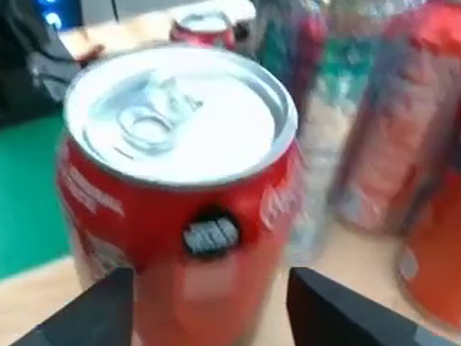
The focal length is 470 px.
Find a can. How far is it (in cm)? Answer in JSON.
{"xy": [178, 203], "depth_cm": 9.8}
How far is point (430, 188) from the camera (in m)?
0.209
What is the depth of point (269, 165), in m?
0.100
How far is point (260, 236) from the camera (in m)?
0.106
